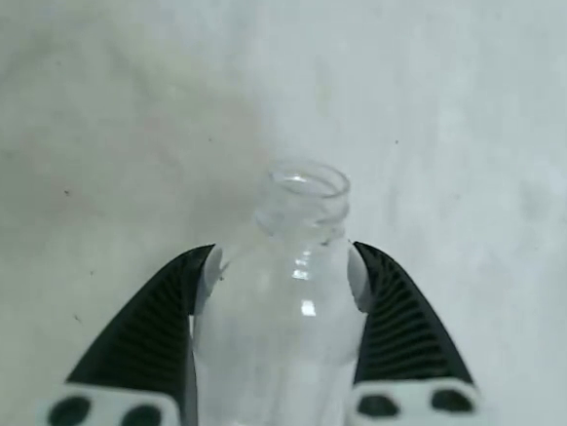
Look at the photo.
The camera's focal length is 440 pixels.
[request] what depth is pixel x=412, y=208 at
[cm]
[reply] 13.1 centimeters.
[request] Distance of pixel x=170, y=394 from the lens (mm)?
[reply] 82 millimeters.
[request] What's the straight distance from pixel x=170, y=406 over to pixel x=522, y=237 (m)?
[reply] 0.113 meters.
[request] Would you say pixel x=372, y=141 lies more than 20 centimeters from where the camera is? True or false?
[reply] False.
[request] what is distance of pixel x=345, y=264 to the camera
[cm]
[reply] 13.1 centimeters.
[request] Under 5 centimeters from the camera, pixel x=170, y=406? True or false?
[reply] False.
